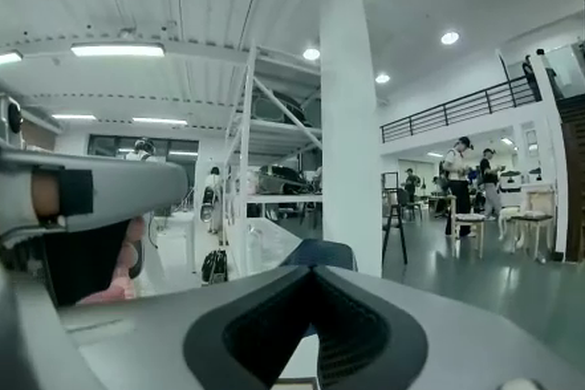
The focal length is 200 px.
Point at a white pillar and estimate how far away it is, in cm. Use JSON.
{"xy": [348, 97], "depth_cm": 110.2}
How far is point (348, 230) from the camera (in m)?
1.026
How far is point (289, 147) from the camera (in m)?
1.807
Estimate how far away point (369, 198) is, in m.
1.063
